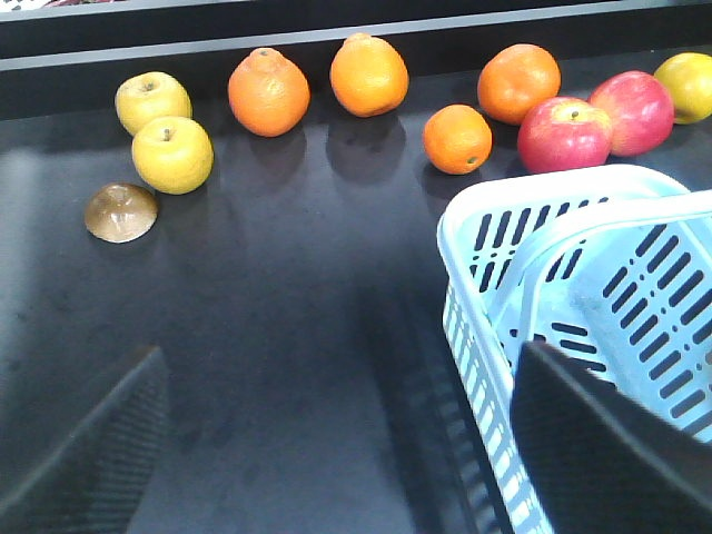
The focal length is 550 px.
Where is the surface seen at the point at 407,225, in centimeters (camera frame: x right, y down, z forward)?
(6.7, -2.0, 59.0)

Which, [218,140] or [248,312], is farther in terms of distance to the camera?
[218,140]

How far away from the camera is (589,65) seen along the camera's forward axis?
773mm

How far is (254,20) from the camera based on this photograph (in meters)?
0.750

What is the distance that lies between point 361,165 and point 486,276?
209mm

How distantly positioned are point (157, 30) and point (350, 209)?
1.241 feet

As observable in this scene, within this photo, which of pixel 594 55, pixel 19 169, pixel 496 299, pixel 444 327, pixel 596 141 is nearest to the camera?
pixel 496 299

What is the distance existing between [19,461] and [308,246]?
49.3cm

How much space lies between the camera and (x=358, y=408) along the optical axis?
0.465m

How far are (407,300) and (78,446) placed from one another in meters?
0.461

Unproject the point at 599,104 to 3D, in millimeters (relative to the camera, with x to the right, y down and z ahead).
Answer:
(278, -153, 611)

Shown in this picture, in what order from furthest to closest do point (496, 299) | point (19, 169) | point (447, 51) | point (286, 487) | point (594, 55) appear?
point (594, 55)
point (447, 51)
point (19, 169)
point (286, 487)
point (496, 299)

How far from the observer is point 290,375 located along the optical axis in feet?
1.579

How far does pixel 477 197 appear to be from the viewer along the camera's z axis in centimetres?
41.5

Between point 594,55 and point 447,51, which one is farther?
point 594,55

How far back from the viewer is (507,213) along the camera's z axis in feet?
1.611

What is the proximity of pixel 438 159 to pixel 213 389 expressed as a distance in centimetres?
33.5

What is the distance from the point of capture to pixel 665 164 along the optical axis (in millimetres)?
654

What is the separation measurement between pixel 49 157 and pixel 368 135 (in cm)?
37.3

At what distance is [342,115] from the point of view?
2.302 feet

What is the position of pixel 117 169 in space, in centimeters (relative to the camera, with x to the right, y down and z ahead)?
(-26.0, -8.4, 63.2)

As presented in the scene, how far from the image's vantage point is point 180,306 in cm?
52.2

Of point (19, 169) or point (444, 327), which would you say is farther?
point (19, 169)
